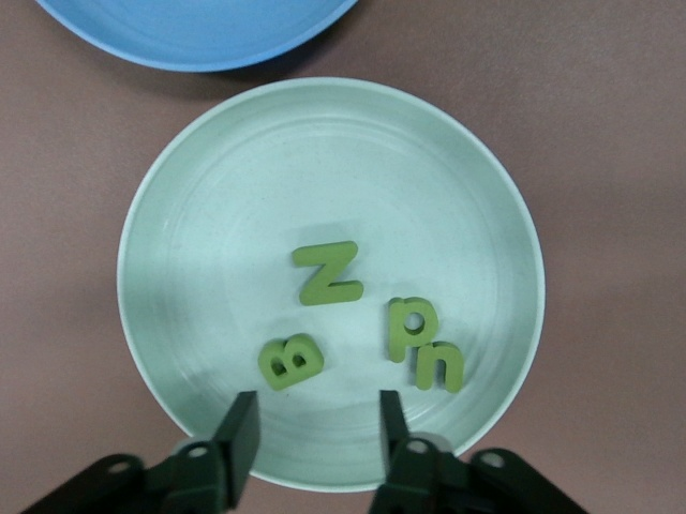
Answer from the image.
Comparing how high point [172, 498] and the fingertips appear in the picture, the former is lower.
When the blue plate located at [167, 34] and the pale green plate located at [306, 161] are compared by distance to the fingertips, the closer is the pale green plate.
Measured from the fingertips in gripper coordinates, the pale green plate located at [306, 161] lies 0.008 m to the left, 0.102 m up and 0.051 m forward.
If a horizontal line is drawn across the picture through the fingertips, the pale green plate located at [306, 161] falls above it.
